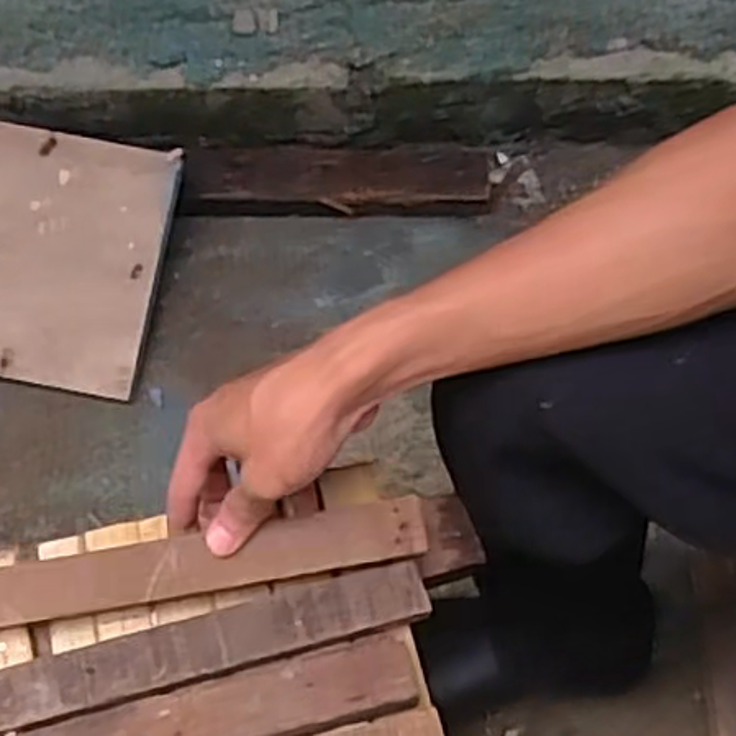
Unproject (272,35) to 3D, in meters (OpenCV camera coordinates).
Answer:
(-0.096, -0.332, 1.040)

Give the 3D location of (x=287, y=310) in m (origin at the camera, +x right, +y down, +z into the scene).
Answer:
(-0.082, -0.056, 1.029)

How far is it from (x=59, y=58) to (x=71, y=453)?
1.290ft

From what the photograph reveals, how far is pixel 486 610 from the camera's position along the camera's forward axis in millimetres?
758

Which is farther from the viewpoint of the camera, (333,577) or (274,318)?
(274,318)

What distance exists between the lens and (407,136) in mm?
1095

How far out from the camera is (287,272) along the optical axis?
41.09 inches

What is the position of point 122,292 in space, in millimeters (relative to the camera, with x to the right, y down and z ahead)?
(-240, -71, 984)

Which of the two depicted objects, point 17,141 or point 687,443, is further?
point 17,141

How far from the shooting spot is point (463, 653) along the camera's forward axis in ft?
2.49

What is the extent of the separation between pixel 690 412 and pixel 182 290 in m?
0.69

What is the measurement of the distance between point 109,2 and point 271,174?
22.4 centimetres

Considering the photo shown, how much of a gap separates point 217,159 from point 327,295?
0.19 metres

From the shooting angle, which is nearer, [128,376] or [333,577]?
[333,577]

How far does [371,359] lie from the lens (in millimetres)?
430

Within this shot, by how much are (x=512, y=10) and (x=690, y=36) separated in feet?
0.63

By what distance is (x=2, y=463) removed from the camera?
95.6 cm

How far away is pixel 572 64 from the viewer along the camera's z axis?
41.38 inches

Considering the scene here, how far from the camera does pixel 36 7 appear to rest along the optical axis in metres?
1.01

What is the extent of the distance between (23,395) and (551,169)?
2.011 ft

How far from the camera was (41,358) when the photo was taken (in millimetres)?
985
